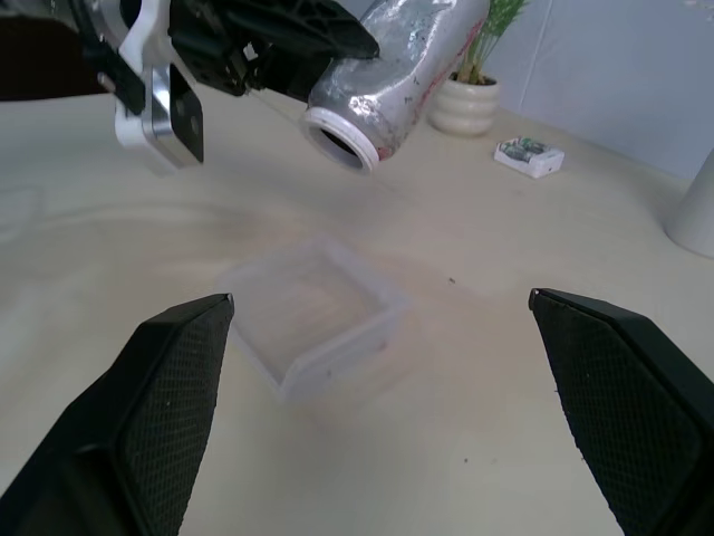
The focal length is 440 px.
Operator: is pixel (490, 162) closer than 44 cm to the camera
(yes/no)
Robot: No
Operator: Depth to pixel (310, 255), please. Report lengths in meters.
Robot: About 0.401 m from the camera.
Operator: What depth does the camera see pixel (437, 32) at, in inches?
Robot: Looks like 8.7 in.
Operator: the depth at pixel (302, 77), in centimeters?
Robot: About 24.2 cm.
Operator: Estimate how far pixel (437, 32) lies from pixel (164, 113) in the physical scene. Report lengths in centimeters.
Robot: Best guess: 14.1 cm.
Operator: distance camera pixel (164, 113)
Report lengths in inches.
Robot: That's 8.3 in.
